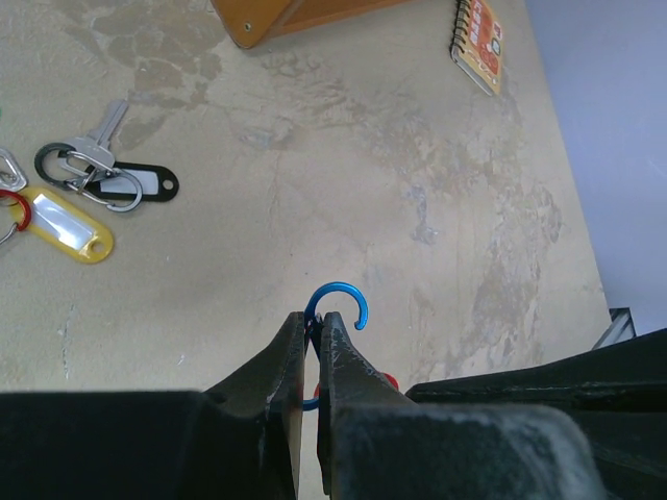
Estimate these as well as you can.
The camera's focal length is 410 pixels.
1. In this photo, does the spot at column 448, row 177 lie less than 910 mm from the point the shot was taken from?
Yep
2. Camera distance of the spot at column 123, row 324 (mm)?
218 mm
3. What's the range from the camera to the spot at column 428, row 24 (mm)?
419 mm
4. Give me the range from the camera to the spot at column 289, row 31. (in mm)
287 mm
